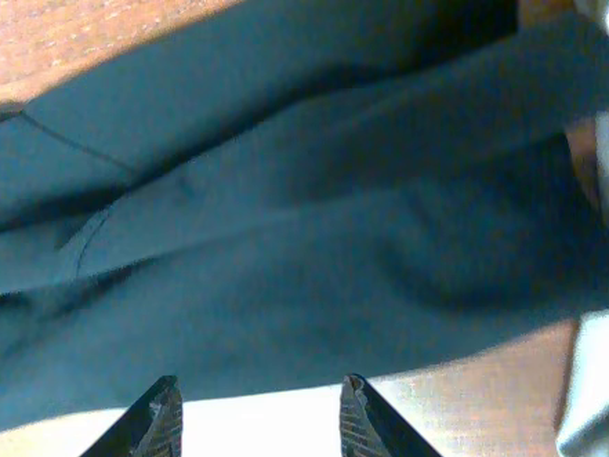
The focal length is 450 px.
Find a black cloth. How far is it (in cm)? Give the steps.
Pixel: (271, 213)
Opposite edges: (177, 32), (245, 392)
Span in pixels = √((245 − 177)² + (392 − 32)²) = 366 px
Physical span ≈ 15.0 cm
Depth = focal length × physical span / span in pixels = 450 × 15.0 / 366 = 18.4 cm
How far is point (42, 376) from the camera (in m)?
0.21
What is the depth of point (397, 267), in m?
0.16
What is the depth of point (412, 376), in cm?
17.8
